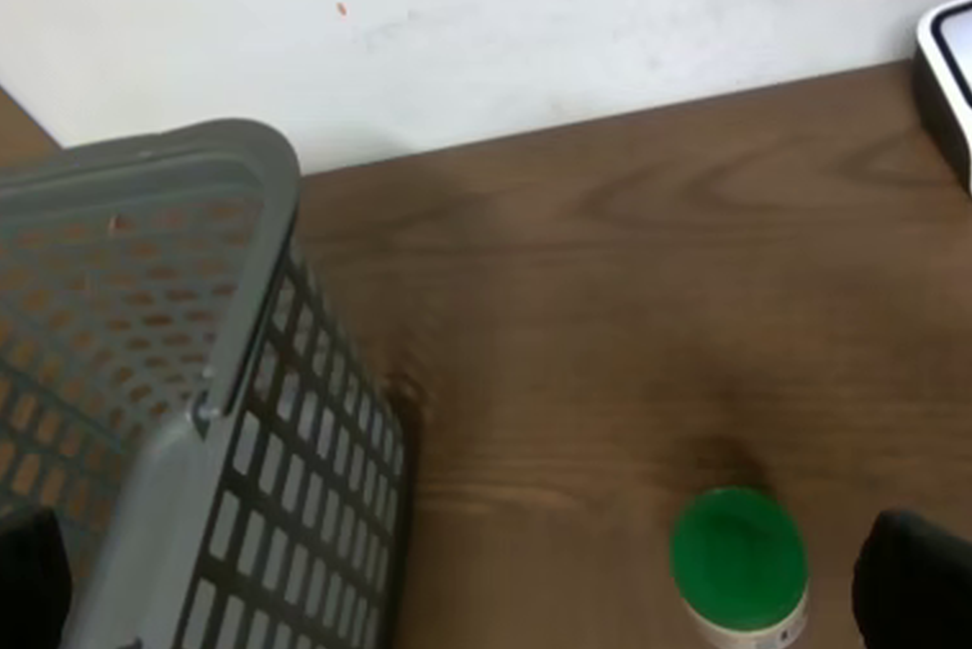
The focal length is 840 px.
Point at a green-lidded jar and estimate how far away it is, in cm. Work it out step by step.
Position in the image: (737, 542)
Edges: (673, 572), (806, 572)
Size in the image = 806 - 673 = 133 px
Physical size ≈ 6.3 cm
Distance from the camera = focal length * physical size / size in the image = 840 * 6.3 / 133 = 39.8 cm
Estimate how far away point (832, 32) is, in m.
0.649
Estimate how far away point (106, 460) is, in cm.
61.4
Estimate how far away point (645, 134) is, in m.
0.709
